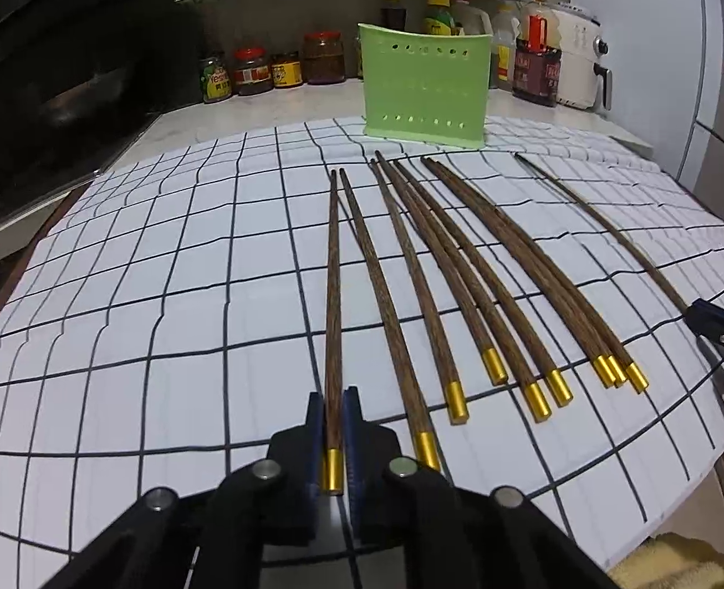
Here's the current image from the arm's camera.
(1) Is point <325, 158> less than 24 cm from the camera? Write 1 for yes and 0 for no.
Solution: 0
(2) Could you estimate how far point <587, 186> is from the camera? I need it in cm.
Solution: It's about 29.5 cm away.
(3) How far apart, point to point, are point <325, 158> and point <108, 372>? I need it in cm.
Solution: Somewhere around 25.6 cm.
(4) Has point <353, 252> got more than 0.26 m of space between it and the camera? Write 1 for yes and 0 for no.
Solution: 0
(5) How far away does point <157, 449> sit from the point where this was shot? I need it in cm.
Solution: Somewhere near 10.9 cm.
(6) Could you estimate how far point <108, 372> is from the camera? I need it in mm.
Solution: Depth: 133 mm.
